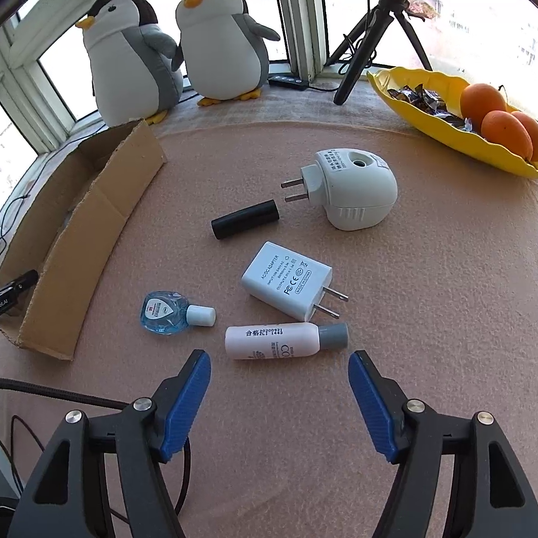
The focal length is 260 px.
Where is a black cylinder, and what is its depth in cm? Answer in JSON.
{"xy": [244, 217], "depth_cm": 18.8}
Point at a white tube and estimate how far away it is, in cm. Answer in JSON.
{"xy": [273, 342], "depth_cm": 14.2}
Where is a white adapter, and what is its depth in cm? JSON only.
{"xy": [286, 282], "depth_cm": 15.2}
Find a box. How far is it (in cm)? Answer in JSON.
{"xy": [112, 215], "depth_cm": 20.2}
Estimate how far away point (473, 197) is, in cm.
18.5
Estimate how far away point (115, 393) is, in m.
0.159
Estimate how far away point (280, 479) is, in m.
0.124
